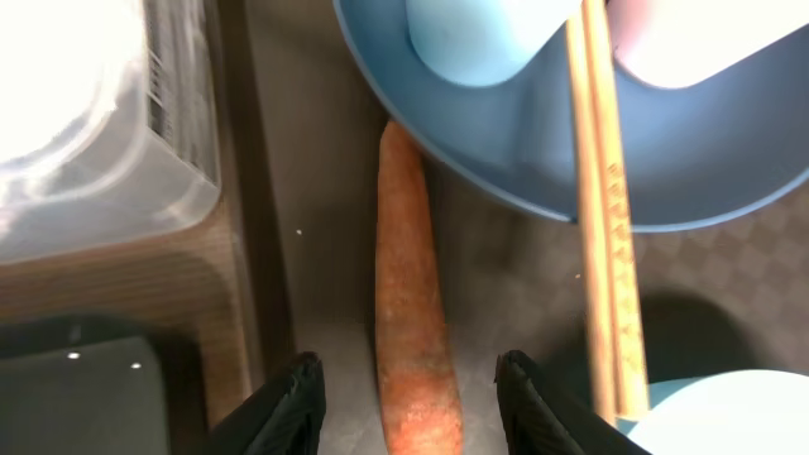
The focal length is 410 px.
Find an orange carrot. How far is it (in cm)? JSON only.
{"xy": [420, 400], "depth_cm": 13.5}
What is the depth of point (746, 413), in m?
0.122
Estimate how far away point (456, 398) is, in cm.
14.0
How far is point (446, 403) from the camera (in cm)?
13.6
